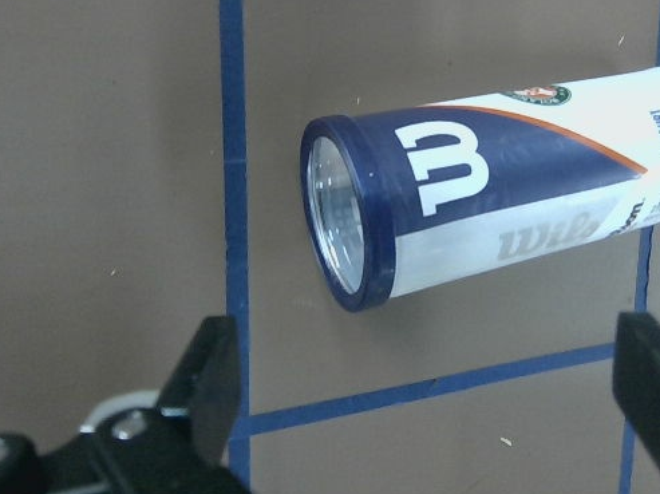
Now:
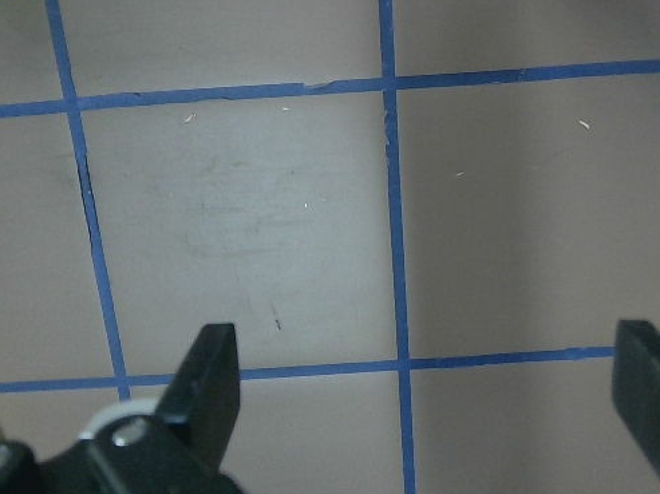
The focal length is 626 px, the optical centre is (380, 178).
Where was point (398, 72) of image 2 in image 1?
[254, 406]
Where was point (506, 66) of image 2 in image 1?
[412, 376]
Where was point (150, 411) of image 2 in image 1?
on the gripper
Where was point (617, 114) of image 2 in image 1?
[543, 419]
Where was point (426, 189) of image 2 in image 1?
out of view
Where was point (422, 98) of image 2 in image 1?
[290, 438]
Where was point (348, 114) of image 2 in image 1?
hidden
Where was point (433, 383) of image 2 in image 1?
out of view
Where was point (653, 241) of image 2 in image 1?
out of view
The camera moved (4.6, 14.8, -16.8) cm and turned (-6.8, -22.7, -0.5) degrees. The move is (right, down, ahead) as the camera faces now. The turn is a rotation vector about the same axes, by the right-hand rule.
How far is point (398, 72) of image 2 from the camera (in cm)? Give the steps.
In image 1: (254, 406)
Lens distortion: small
Corrected for the turn = (254, 406) rotated by (6.8, 22.7, 0.5) degrees = (504, 324)
Disparity in y = 324 − 72 = 252 px
Pixels from centre = 324 − 178 = 146 px
Depth = (focal length × move down − pixels from centre × move ahead) / disparity = (626 × 14.8 − 146 × (-16.8)) / 252 = (9264.8 − (-2452.8)) / 252 = 11717.6 / 252 = 46.5 cm
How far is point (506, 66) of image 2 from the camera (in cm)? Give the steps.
In image 1: (412, 376)
Lens distortion: small
Corrected for the turn = (412, 376) rotated by (6.8, 22.7, 0.5) degrees = (673, 314)
Disparity in y = 314 − 66 = 248 px
Pixels from centre = 314 − 178 = 136 px
Depth = (focal length × move down − pixels from centre × move ahead) / disparity = (626 × 14.8 − 136 × (-16.8)) / 248 = (9264.8 − (-2284.8)) / 248 = 11549.6 / 248 = 46.6 cm
